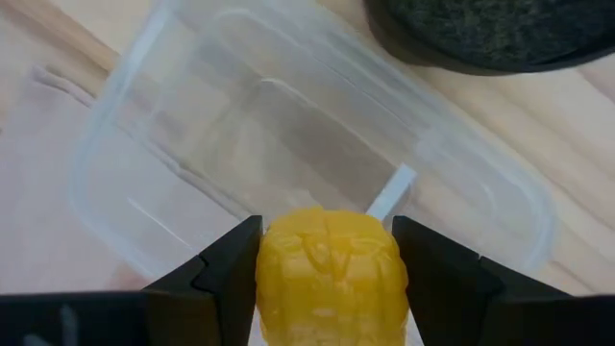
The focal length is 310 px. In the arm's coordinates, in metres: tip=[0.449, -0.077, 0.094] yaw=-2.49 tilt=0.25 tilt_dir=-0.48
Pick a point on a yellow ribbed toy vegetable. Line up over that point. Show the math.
Yellow ribbed toy vegetable: at (331, 259)
Spot straight below the gripper: (335, 228)
Error right in the picture ≈ -0.001 m
Error up in the picture ≈ 0.001 m
Picture right, in the arm's axes = (cos(yaw), sin(yaw)) = (cos(-2.49), sin(-2.49)) = (-0.795, -0.606)
Picture up, in the arm's axes = (-sin(yaw), cos(yaw)) = (0.606, -0.795)
Move = error right * picture right + error up * picture up = -0.001 * (-0.795, -0.606) + 0.001 * (0.606, -0.795) = (0.001, 0.000) m
Goal = tip + move = (0.449, -0.077) + (0.001, 0.000) = (0.450, -0.077) m
Distance to move = sqrt(0.001^2 + 0.000^2) = 0.001 m
Already lined up (within 0.02 m)? 0.001 < 0.02, so yes
